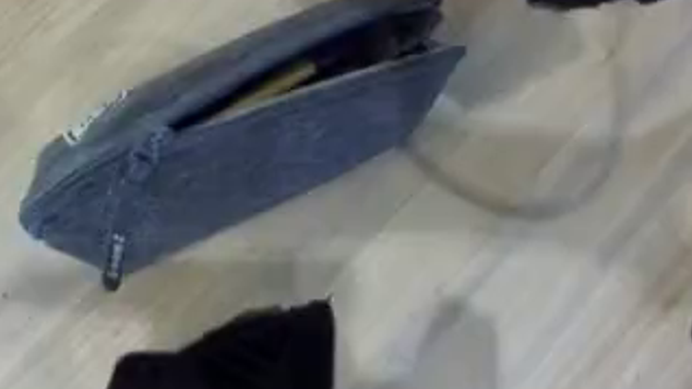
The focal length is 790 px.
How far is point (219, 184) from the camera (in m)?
0.379
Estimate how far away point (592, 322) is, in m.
0.473
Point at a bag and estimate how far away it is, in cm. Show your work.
Location: (282, 110)
Edge pixels: (32, 235), (433, 32)
Apparent size = √((433 − 32)² + (235 − 32)²) = 449 px
Actual size ≈ 22.3 cm
Depth = focal length × actual size ÷ apparent size = 790 × 22.3 ÷ 449 = 39.2 cm
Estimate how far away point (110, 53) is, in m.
0.435
